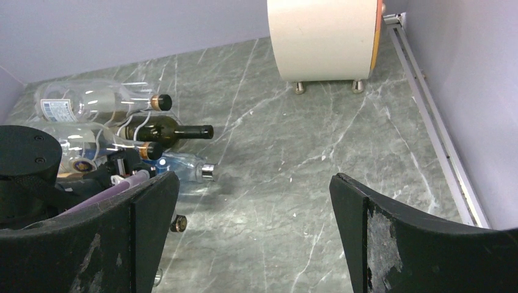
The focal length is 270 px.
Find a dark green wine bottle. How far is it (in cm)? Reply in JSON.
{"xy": [160, 130], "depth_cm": 54.4}
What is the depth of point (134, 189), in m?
0.113
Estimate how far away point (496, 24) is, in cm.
36.2
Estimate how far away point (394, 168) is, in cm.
46.6
